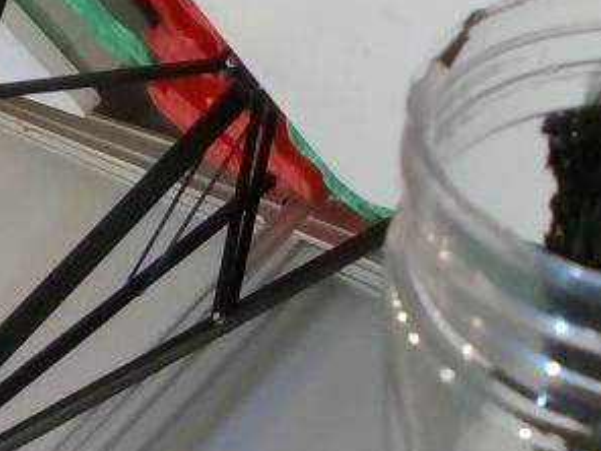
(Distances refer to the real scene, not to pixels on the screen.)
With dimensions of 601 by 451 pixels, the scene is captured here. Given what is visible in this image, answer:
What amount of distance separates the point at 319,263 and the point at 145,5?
0.331m

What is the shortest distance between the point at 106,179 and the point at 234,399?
742 millimetres

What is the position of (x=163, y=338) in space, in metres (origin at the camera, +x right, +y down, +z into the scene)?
(-0.132, 0.109, 1.181)

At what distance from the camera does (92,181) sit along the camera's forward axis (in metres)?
1.858

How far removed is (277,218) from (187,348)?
1.224ft

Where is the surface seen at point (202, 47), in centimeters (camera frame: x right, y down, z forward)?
(-8.2, -14.8, 104.5)

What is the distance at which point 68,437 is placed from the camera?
114.4cm

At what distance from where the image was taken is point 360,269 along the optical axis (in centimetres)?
108.3

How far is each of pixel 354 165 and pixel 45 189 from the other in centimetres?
123.1

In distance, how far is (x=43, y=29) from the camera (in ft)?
4.352

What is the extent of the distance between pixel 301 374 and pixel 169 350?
0.930ft

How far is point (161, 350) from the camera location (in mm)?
858

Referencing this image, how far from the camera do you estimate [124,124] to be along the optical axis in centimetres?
171.3

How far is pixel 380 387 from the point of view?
1.033 meters

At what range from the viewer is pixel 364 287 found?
112.0 cm

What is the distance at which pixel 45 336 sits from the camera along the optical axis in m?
1.450

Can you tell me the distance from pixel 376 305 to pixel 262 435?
0.159m

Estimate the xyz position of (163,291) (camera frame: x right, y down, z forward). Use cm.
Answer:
(-15.2, 7.3, 136.5)
